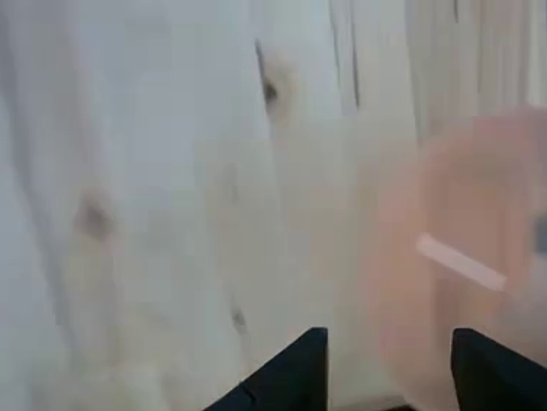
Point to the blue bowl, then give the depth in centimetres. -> Not found
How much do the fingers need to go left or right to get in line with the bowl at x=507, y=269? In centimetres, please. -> right by 12.0
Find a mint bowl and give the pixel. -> No mint bowl in view
